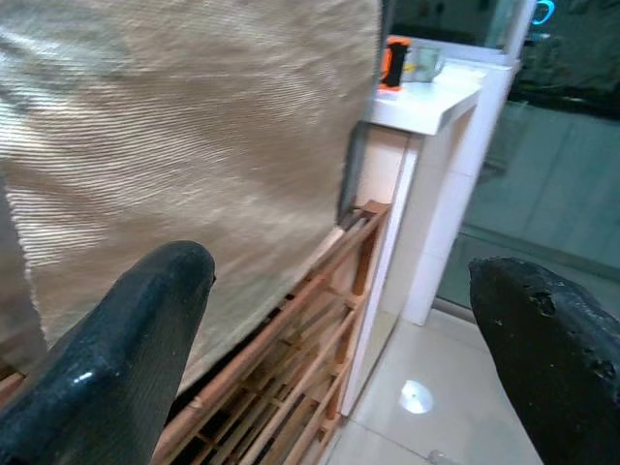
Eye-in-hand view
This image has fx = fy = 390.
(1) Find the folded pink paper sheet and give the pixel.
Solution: not in this picture
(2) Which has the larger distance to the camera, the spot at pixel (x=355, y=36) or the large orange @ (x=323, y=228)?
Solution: not visible
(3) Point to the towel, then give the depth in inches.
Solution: (x=174, y=126), 8 inches
